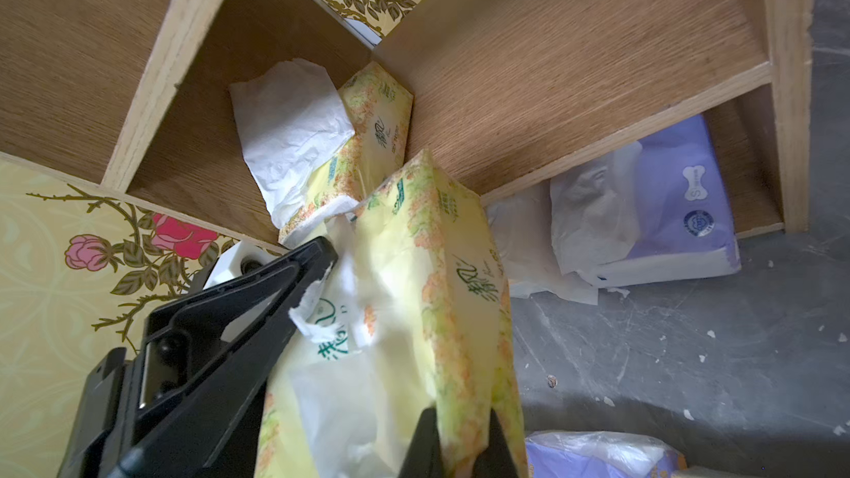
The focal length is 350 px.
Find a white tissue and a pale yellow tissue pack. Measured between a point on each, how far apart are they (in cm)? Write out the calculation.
White tissue: pixel (291, 118), depth ~ 26.0 cm
Pale yellow tissue pack: pixel (377, 101), depth ~ 26.5 cm
Gap in the image plane ~ 6.5 cm
Depth gap = 26.5 - 26.0 = 0.5 cm
Total distance = sqrt(gap in the image plane**2 + depth gap**2) = sqrt(6.5**2 + 0.5**2) = 6.5 cm
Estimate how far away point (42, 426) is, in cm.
43.6
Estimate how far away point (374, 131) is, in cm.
25.2
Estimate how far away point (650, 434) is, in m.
0.253
